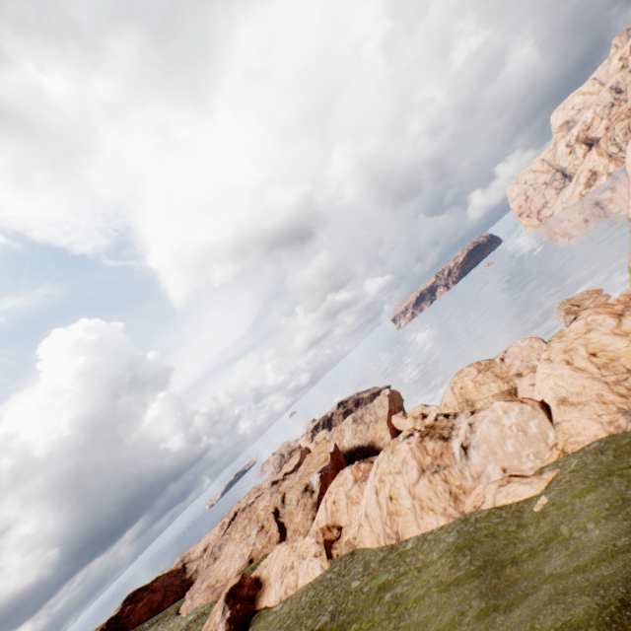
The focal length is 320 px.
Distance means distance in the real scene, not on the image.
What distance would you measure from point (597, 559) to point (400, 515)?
18166 millimetres

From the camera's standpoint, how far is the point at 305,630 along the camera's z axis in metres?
19.8

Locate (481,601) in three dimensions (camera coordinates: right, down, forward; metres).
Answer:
(6.25, 10.78, 11.88)

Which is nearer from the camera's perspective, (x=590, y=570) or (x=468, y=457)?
(x=590, y=570)

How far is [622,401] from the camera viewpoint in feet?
61.4

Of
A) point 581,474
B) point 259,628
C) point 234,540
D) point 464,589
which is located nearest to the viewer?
point 464,589

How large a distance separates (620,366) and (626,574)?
17202 millimetres

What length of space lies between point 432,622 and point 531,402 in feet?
53.6

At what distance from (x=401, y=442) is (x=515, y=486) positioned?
1017 cm

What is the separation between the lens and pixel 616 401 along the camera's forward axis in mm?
18969

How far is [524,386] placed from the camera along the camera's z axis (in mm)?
36719

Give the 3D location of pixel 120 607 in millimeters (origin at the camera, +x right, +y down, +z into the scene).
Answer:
(-38420, 57679, 62250)

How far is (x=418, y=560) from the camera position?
1969cm

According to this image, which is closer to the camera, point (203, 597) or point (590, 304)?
point (203, 597)

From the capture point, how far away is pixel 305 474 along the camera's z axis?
67125 millimetres

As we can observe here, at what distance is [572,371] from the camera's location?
21.9 m

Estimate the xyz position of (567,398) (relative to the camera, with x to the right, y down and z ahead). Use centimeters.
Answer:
(1724, 570, 2159)

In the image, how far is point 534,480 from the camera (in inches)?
752

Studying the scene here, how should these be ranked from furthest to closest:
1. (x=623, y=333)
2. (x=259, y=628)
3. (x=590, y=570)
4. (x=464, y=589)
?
(x=259, y=628) → (x=623, y=333) → (x=464, y=589) → (x=590, y=570)

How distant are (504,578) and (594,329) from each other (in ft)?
61.3

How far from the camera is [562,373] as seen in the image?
881 inches

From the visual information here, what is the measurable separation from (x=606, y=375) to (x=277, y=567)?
37.2 meters

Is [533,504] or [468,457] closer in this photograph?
[533,504]
